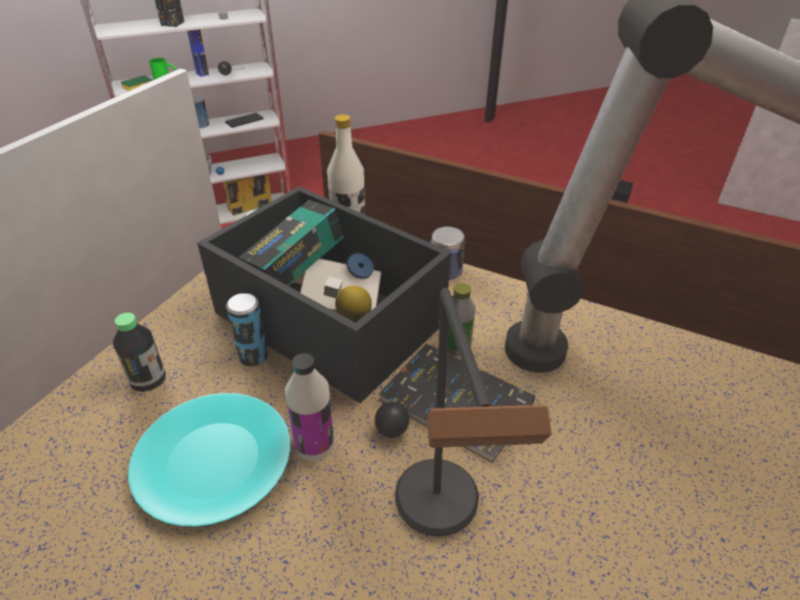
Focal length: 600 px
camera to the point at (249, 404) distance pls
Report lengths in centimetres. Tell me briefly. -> I'd estimate 100.2 cm.
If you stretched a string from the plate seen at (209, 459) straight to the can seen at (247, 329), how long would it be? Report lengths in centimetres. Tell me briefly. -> The distance is about 22.1 cm.
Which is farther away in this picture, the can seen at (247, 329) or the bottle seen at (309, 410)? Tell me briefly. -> It's the can.
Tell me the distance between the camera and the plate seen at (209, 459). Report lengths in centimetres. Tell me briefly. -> It's roughly 93.4 cm from the lens.
